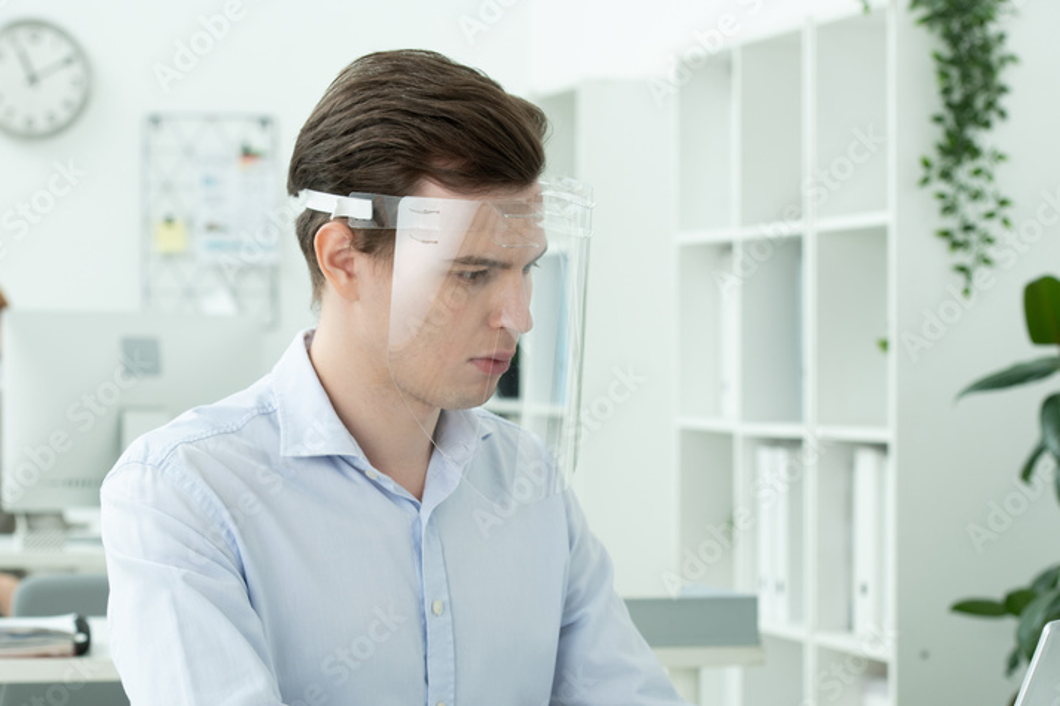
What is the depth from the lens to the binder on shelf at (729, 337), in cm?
353.7
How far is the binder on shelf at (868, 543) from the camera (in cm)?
302.7
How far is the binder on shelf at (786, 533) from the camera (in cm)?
332.0
